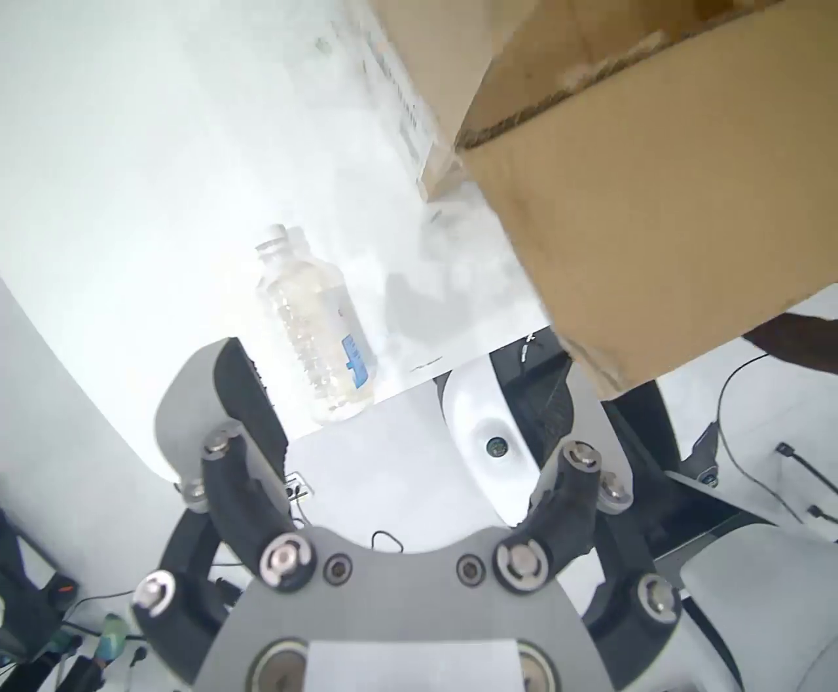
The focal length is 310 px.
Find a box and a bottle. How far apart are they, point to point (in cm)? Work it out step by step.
Box: pixel (653, 152), depth ≈ 12.1 cm
Bottle: pixel (304, 289), depth ≈ 29.2 cm
Offset in the image plane ≈ 20.0 cm
Depth offset = 29.2 - 12.1 = 17.1 cm
Distance = sqrt(offset in the image plane^2 + depth offset^2) = sqrt(20.0^2 + 17.1^2) = 26.3 cm
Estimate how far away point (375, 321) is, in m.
0.323
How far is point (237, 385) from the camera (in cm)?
9.7
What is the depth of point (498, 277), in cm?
31.3
